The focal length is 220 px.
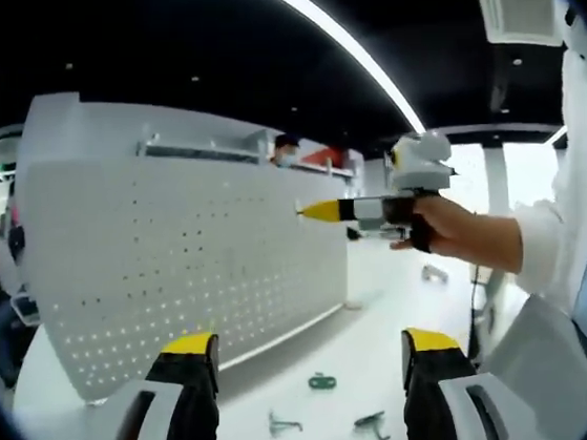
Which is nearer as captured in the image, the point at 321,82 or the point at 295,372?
the point at 295,372

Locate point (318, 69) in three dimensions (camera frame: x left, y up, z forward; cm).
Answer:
(-29.8, 197.8, 244.4)

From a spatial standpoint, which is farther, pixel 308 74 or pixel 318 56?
pixel 308 74

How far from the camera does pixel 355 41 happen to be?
154.3cm

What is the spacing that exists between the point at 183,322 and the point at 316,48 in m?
2.782

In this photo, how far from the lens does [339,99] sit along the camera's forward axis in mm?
3185

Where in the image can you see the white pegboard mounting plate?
(177, 267)

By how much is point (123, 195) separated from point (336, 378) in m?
0.433

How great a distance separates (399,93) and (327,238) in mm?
2989

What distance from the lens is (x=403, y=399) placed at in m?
0.217

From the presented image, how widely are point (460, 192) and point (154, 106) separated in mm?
5816

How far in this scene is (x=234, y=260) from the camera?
0.375 metres

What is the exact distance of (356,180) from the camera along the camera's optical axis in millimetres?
4775

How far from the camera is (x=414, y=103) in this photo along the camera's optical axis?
3.096 metres

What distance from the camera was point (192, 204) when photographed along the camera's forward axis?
323 mm

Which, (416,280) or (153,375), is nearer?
(153,375)

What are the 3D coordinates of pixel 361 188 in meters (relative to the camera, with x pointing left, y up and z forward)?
(-1.524, 0.717, 4.827)

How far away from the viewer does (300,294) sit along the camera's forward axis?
19.33 inches
